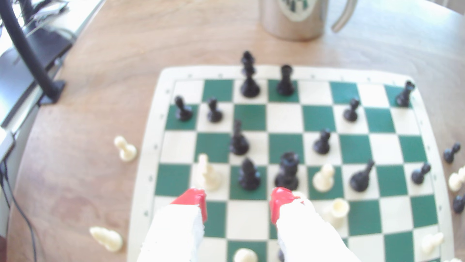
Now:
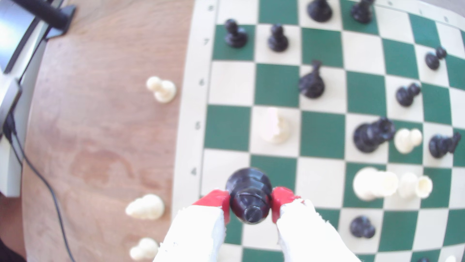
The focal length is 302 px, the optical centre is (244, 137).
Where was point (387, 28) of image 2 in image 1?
[307, 97]
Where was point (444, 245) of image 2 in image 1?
out of view
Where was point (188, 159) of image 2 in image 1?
[142, 203]
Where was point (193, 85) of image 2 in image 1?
[149, 149]
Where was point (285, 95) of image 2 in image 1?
[218, 154]
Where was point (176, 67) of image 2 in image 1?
[137, 136]
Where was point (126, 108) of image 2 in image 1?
[98, 165]
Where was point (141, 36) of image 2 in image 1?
[113, 111]
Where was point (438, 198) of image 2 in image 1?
[366, 225]
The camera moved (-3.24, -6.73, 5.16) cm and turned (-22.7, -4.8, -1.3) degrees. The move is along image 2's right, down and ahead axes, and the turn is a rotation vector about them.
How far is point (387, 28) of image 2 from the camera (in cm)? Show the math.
Same point in image 1: (307, 97)
Lens distortion: too large to triangulate
Estimated depth ≈ 22.9 cm
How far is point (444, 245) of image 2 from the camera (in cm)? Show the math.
Same point in image 1: out of view, so can't triangulate
Estimated depth ≈ 19.5 cm
